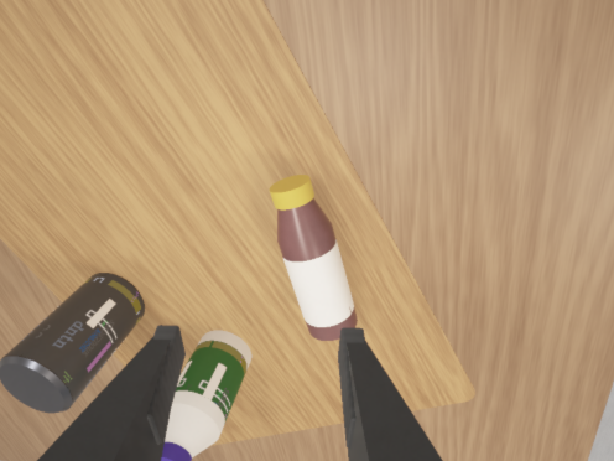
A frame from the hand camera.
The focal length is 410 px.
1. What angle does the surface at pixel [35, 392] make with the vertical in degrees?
90
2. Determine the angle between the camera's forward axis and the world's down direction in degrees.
31
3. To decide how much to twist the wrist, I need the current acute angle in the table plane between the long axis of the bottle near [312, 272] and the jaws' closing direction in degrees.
73
